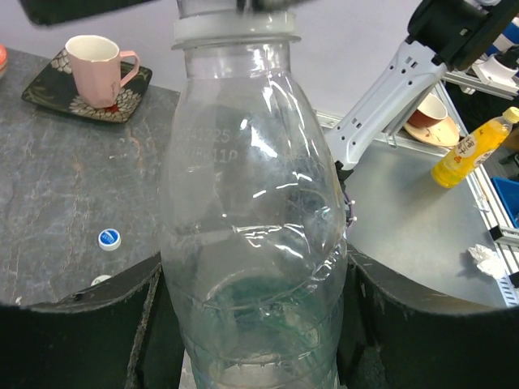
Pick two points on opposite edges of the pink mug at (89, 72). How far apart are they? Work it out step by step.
Real size ≈ 11.1 cm
Opposite edges: (77, 90), (113, 42)
Size in pixels = √((113 - 77)² + (90 - 42)²) = 60 px
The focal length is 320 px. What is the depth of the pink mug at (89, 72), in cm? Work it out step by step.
Distance = focal length × real size / size in pixels = 320 × 11.1 / 60 = 59.2 cm
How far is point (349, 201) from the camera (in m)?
0.65
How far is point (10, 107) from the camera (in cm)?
57.7
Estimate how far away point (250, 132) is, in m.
0.07
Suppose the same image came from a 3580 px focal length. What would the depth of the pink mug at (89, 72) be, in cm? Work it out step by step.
Distance = focal length × real size / size in pixels = 3580 × 11.1 / 60 = 662.3 cm
